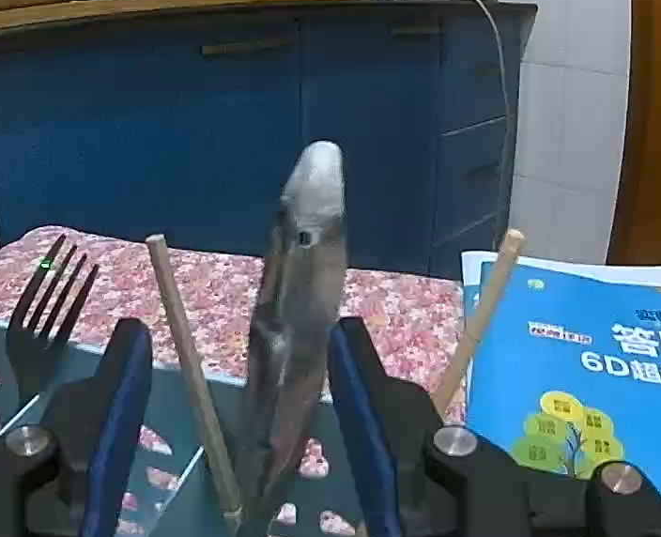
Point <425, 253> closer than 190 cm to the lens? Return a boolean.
true
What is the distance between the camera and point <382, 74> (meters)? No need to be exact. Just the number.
0.94
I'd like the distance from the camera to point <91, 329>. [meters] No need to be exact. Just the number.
0.36
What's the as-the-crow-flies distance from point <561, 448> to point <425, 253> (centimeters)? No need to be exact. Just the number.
98
